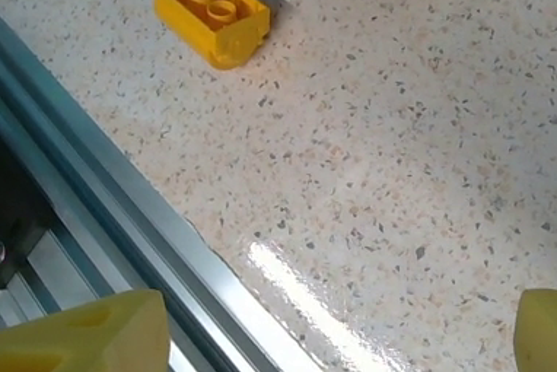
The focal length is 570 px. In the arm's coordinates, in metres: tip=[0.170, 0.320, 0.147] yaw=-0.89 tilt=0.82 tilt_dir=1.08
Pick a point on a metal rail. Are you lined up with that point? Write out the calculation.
Metal rail: at (83, 190)
Going straight down, the gripper lands at: (479, 292)
Gap right in the picture ≈ -0.204 m
Gap up in the picture ≈ 0.050 m
Picture right, in the arm's axes = (cos(yaw), sin(yaw)) = (cos(-0.89), sin(-0.89)) = (0.629, -0.777)
Picture up, in the arm's axes = (-sin(yaw), cos(yaw)) = (0.777, 0.629)
Move = gap right × picture right + gap up × picture up = -0.204 × (0.629, -0.777) + 0.050 × (0.777, 0.629) = (-0.089, 0.190) m
Target = tip + move = (0.170, 0.320) + (-0.089, 0.190) = (0.081, 0.510) m
Distance to move = √((-0.089)² + 0.190²) = 0.210 m
Lined up (within 0.02 m)? 0.210 ≥ 0.02, so no
